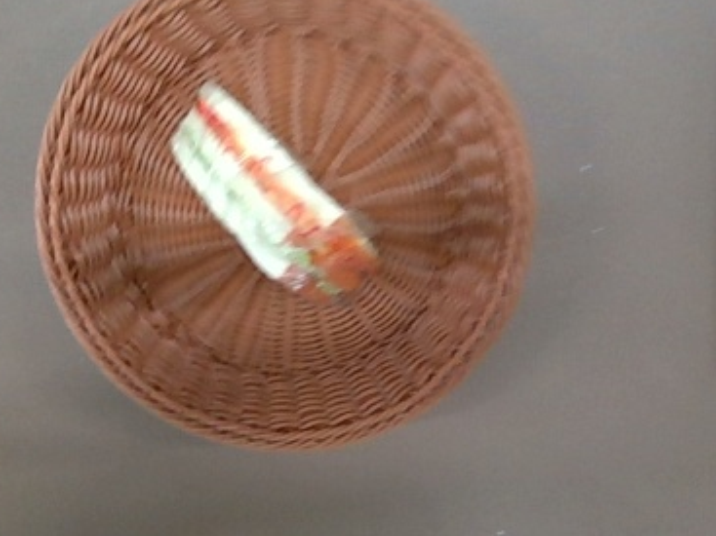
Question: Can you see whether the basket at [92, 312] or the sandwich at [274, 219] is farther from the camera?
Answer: The basket

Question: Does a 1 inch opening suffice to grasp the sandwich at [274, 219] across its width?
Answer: No

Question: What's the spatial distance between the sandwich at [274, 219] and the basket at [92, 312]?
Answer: 6.0 inches

